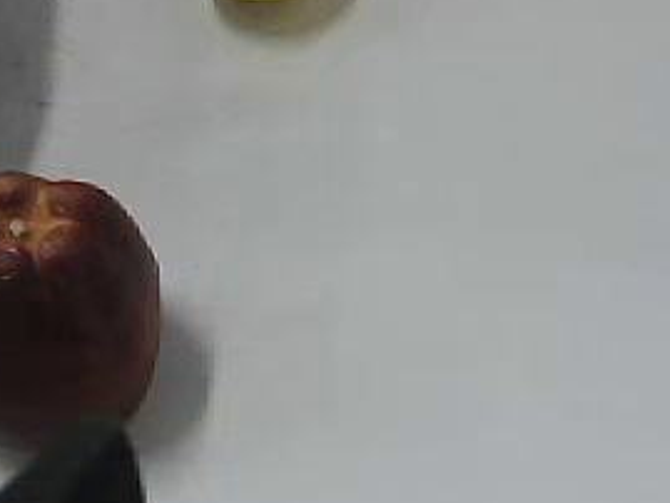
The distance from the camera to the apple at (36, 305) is 33.5cm.
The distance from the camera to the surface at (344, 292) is 41.3cm.
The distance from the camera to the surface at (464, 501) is 36.2cm.
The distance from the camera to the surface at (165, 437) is 38.3cm.
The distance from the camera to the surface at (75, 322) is 34.0cm.
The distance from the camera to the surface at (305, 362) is 39.6cm.
